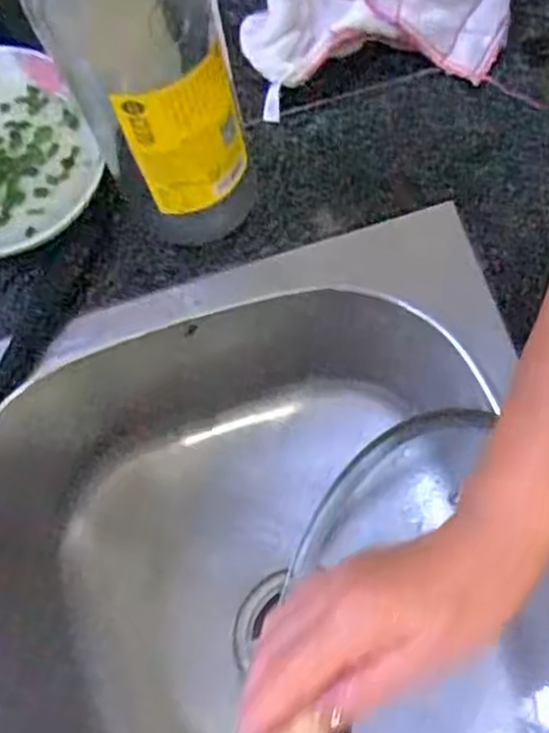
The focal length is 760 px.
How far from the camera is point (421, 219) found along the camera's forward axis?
20.46 inches

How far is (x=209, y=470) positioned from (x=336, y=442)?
0.350 ft

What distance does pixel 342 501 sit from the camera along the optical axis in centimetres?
62.5

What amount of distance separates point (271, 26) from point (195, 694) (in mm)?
498

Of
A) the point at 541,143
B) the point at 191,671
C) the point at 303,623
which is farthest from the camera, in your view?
the point at 191,671

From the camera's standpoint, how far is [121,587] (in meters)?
0.61

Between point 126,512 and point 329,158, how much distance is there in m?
0.31

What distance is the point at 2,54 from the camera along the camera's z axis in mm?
575

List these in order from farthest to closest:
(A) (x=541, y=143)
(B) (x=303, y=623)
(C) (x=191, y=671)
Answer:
1. (C) (x=191, y=671)
2. (A) (x=541, y=143)
3. (B) (x=303, y=623)

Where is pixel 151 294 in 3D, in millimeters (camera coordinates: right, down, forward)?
(-79, -45, 528)

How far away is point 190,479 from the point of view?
63.2 centimetres

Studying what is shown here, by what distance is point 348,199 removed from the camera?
533mm

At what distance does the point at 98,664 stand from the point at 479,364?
37.0 cm

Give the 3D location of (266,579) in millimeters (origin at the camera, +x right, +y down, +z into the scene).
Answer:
(-6, 179, 627)

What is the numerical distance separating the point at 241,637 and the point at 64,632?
13.7 cm

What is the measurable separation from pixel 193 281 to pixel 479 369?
0.647 feet

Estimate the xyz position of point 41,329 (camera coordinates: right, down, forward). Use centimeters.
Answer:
(-14.8, -2.1, 52.6)

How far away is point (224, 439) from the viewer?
63.2 centimetres

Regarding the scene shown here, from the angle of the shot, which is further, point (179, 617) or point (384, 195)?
point (179, 617)

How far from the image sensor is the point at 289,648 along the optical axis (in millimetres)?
316

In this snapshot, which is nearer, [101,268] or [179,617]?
[101,268]

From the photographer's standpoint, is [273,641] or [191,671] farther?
[191,671]

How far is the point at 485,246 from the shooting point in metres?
0.51
